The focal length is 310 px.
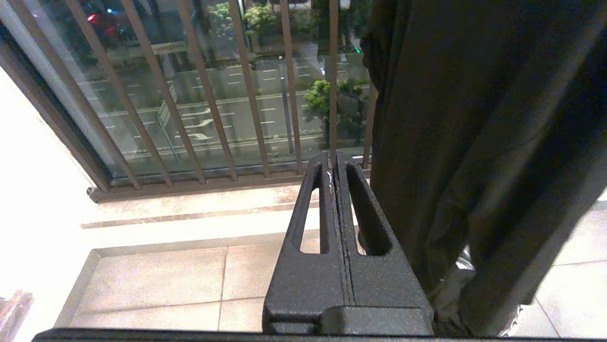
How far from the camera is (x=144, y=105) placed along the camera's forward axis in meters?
0.968

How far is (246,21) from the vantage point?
815 millimetres

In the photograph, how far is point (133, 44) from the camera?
2.739 feet

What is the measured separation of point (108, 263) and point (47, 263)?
256 millimetres

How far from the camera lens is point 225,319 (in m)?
1.144

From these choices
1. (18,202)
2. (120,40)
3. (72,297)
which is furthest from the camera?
(72,297)

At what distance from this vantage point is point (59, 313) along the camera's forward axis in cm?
111.2

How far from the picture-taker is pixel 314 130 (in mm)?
1096

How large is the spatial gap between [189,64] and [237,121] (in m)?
0.232

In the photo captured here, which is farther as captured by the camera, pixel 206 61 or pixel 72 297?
pixel 72 297

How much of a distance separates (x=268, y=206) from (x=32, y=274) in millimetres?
844

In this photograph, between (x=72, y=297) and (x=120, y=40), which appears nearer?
(x=120, y=40)

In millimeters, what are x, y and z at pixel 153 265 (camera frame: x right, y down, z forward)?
(-659, 397, 1315)

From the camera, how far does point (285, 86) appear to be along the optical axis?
96.5cm

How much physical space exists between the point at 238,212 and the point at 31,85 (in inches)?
28.88

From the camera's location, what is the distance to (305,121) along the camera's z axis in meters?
1.065

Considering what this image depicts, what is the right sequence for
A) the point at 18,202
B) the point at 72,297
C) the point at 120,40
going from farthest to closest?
the point at 72,297, the point at 18,202, the point at 120,40

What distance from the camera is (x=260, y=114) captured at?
3.374 feet

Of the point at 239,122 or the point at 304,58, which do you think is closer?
the point at 304,58

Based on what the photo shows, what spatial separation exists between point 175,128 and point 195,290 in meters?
0.645

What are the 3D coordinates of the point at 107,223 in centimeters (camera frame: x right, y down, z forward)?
(-75.7, 19.3, 116.1)

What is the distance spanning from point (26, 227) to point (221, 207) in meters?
0.627

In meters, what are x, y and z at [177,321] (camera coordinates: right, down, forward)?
(-0.486, 0.557, 1.148)
